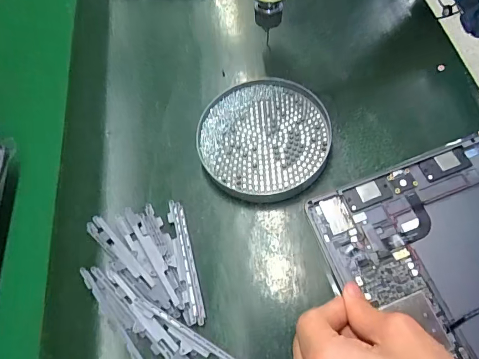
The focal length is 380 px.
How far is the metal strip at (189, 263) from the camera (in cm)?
28.9
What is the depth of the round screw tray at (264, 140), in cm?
34.1
